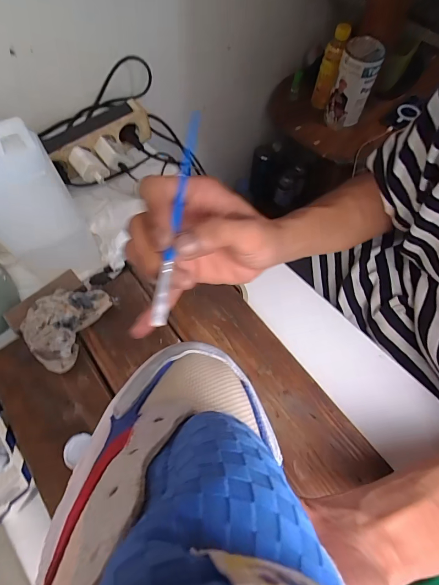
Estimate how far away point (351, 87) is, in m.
0.744
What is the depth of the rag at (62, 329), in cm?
37.6
